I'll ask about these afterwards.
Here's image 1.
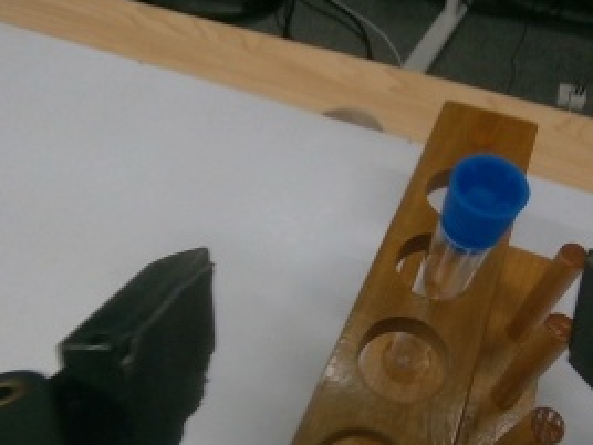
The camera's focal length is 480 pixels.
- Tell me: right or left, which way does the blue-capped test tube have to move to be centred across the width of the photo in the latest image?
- Left.
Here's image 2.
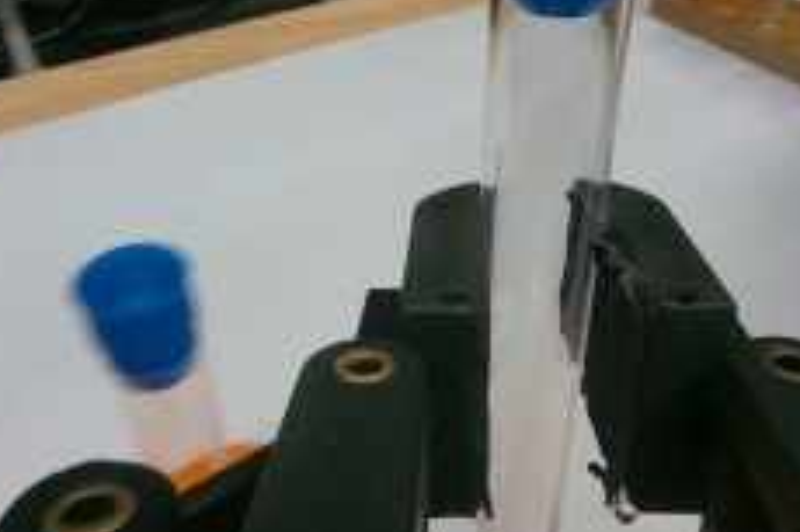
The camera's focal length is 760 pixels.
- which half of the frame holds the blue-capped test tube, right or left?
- Right.
